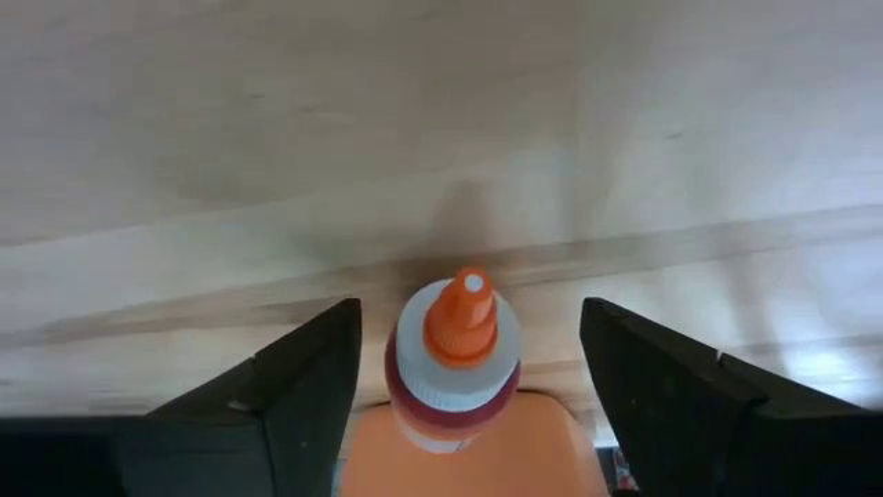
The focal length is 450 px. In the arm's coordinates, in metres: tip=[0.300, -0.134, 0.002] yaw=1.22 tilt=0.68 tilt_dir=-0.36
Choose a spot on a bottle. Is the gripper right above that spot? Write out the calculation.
Bottle: at (455, 361)
Going straight down, the gripper lands at: (483, 323)
Offset right in the picture ≈ -0.008 m
Offset up in the picture ≈ 0.012 m (measured in the arm's xy plane; from this camera angle, the point appears below the landing spot)
Picture right, in the arm's axes = (cos(yaw), sin(yaw)) = (cos(1.22), sin(1.22)) = (0.344, 0.939)
Picture up, in the arm's axes = (-sin(yaw), cos(yaw)) = (-0.939, 0.344)
Move = offset right × picture right + offset up × picture up = -0.008 × (0.344, 0.939) + 0.012 × (-0.939, 0.344) = (-0.014, -0.003) m
Target = tip + move = (0.300, -0.134) + (-0.014, -0.003) = (0.286, -0.137) m
Distance to move = √((-0.014)² + (-0.003)²) = 0.014 m
Lined up (within 0.02 m)? 0.014 < 0.02, so yes
